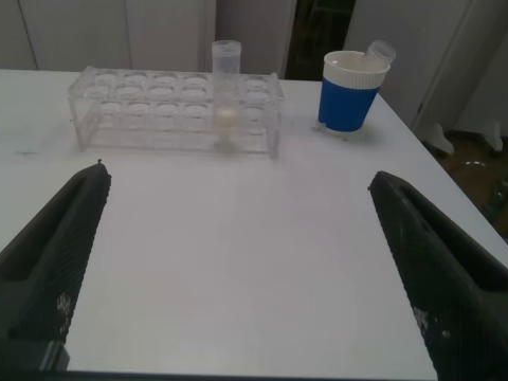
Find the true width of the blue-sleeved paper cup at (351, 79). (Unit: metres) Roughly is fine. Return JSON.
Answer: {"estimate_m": 0.07}
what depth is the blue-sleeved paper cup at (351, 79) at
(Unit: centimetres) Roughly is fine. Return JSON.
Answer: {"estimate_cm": 40}
